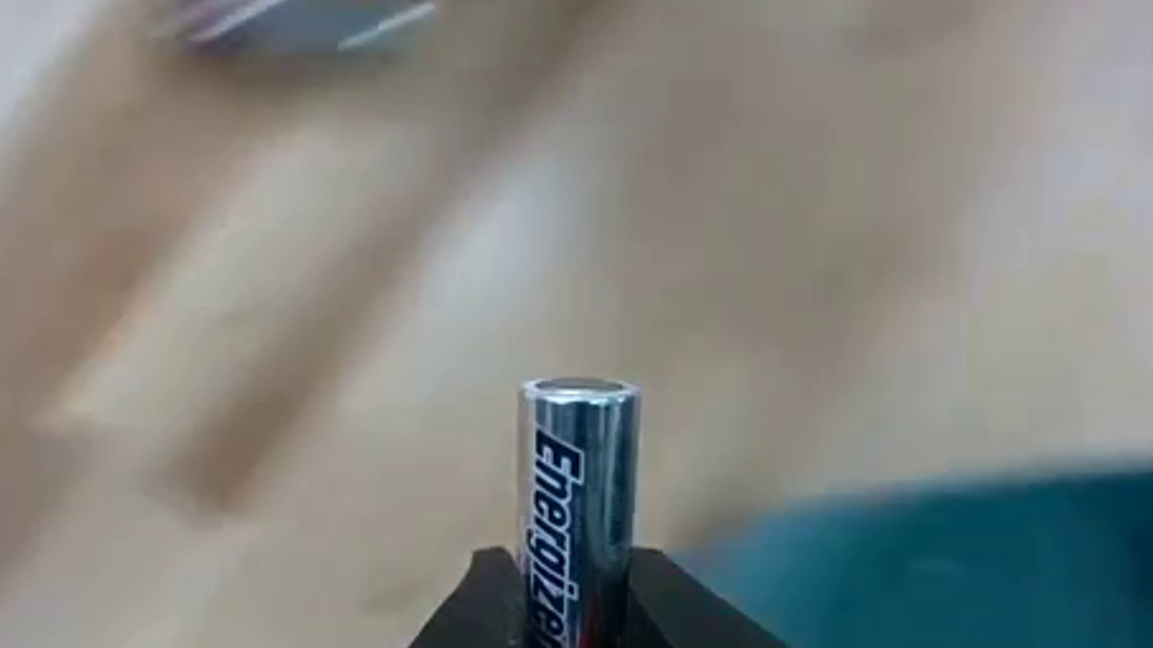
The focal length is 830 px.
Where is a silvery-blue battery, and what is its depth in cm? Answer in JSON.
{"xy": [575, 567], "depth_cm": 9.2}
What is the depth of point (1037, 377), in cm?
24.5
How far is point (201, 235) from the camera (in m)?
0.184
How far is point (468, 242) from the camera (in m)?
0.200
